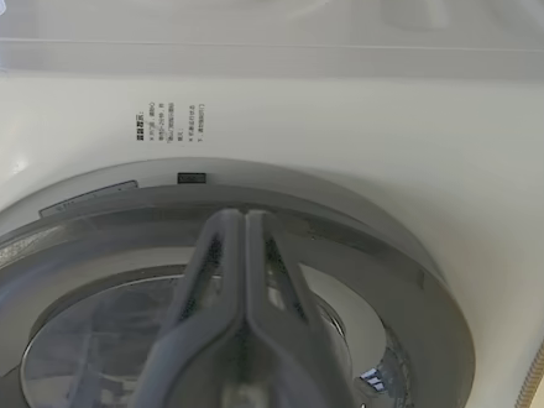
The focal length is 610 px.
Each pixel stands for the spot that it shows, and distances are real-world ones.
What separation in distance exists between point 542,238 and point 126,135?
1.037ft

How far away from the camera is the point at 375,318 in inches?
18.83

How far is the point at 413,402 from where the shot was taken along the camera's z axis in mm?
540

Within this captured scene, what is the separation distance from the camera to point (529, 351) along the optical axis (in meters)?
0.565

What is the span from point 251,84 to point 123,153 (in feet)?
0.314

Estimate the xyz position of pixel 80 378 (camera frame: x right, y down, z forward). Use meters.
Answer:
(-0.164, 0.149, 0.530)

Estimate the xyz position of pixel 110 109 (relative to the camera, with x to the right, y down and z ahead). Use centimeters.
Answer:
(-10.1, -5.9, 37.0)

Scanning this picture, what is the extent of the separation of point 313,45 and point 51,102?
0.181 metres

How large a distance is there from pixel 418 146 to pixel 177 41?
0.583 feet

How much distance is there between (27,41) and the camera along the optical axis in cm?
38.9

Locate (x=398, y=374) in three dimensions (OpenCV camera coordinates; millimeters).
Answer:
(101, 135, 520)

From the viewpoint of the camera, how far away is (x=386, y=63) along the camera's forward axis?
1.322 ft

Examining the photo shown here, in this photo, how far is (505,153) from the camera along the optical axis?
421 mm

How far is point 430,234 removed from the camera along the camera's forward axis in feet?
1.512

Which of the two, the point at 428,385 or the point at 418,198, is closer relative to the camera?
the point at 418,198

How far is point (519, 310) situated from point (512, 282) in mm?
37

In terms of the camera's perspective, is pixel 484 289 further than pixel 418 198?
Yes

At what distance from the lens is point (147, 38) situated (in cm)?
40.6

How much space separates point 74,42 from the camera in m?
0.395

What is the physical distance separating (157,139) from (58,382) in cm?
25.9
